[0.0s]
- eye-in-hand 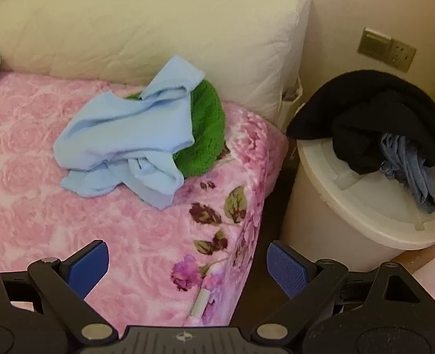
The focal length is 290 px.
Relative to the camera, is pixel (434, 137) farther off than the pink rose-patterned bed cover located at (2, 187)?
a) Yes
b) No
b) No
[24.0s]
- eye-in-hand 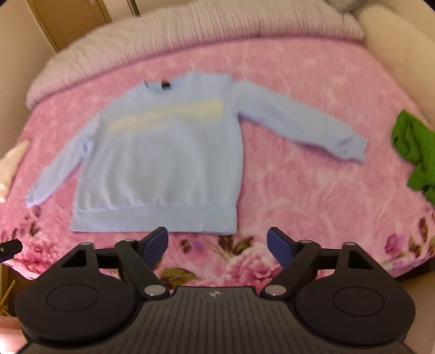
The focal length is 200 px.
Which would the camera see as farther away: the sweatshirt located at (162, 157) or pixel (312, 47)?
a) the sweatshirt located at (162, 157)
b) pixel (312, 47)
b) pixel (312, 47)
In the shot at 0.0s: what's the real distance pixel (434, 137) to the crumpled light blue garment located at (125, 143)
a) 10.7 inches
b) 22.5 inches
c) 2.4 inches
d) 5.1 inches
b) 22.5 inches
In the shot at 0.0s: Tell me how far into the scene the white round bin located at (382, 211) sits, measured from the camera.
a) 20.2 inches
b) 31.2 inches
a) 20.2 inches
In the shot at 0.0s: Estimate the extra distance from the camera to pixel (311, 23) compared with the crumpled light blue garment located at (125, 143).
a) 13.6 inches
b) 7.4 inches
b) 7.4 inches
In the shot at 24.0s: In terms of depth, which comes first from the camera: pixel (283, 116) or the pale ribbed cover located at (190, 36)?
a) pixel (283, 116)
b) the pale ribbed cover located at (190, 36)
a) pixel (283, 116)
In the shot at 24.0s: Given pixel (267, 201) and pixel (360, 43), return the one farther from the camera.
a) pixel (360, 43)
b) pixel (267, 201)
a) pixel (360, 43)
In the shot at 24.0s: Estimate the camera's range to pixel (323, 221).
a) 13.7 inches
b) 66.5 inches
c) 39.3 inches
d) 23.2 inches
a) 13.7 inches
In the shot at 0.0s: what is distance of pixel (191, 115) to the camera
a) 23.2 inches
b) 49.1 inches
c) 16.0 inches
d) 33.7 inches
a) 23.2 inches
